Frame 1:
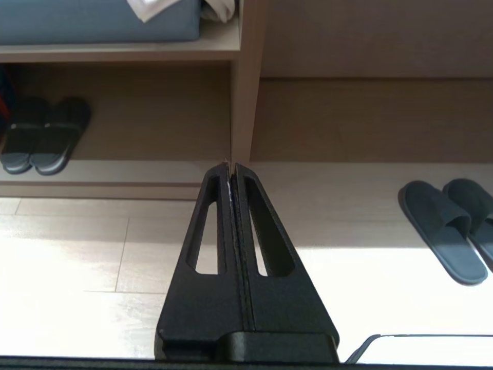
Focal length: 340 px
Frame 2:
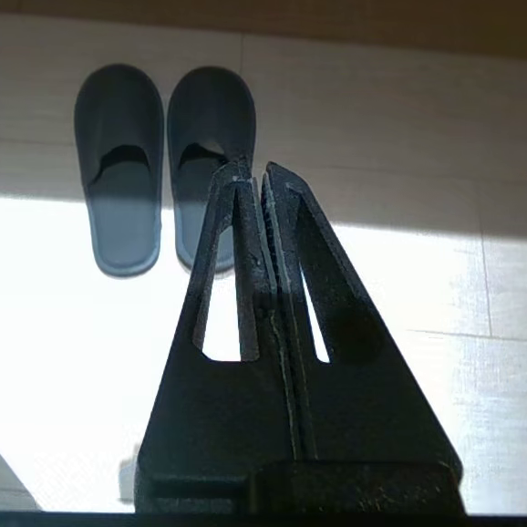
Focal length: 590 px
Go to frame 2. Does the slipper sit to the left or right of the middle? left
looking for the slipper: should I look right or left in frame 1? right
